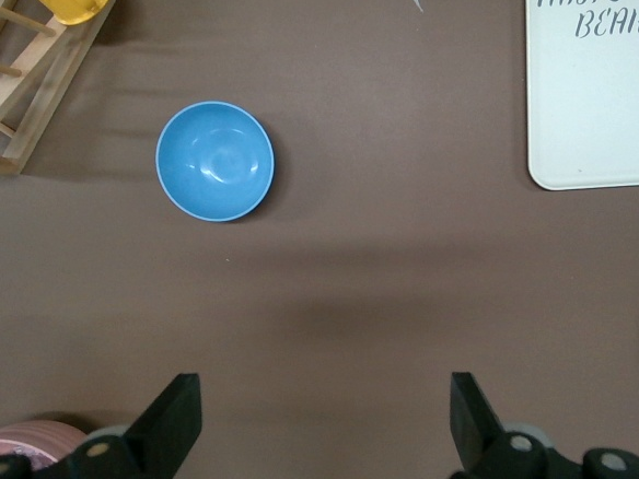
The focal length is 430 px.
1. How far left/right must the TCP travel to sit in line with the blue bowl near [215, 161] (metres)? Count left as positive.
+0.159
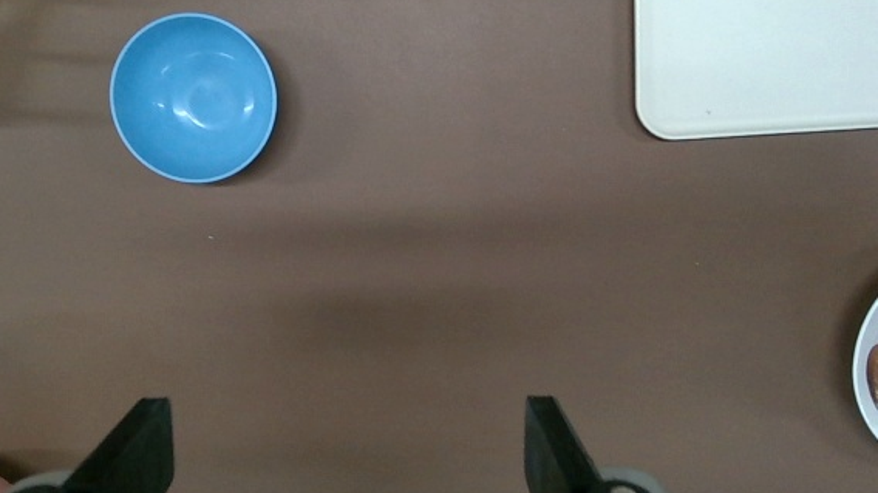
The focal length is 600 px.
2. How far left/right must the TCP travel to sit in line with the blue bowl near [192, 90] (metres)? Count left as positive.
+0.158
